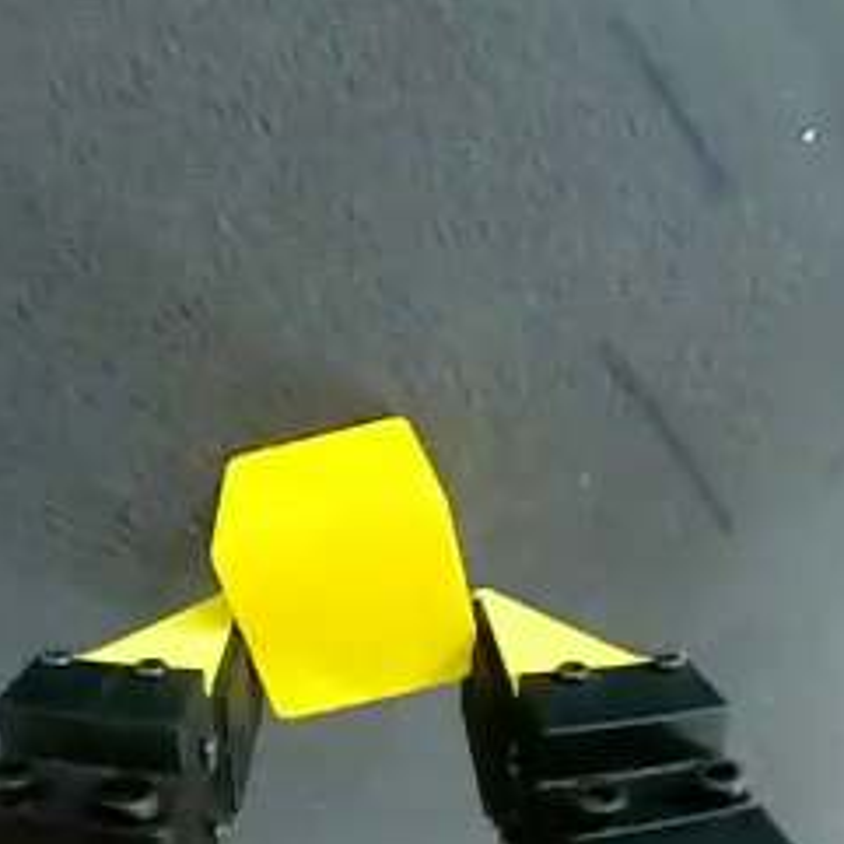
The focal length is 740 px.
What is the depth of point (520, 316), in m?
0.117
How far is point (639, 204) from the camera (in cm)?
11.7
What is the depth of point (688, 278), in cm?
12.1
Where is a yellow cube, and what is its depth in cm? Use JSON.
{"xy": [337, 558], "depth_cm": 8.7}
